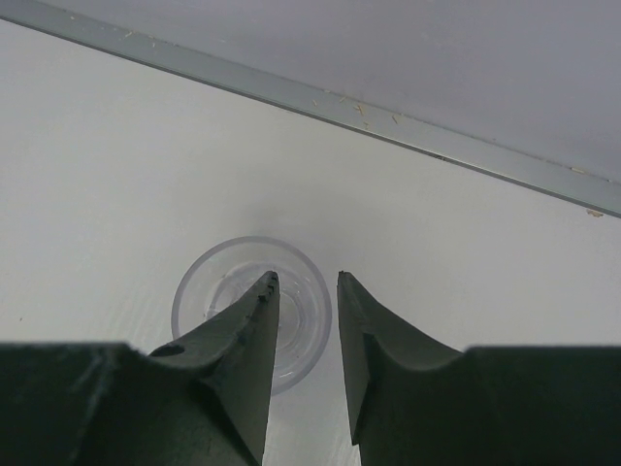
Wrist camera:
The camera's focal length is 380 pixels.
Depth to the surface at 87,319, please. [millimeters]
roughly 216 millimeters
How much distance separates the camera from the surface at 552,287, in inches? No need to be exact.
roughly 9 inches
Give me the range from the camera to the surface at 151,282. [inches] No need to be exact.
roughly 9 inches
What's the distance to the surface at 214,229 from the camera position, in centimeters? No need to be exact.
roughly 23 centimeters
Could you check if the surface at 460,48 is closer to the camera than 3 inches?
no
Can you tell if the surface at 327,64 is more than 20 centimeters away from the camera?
yes
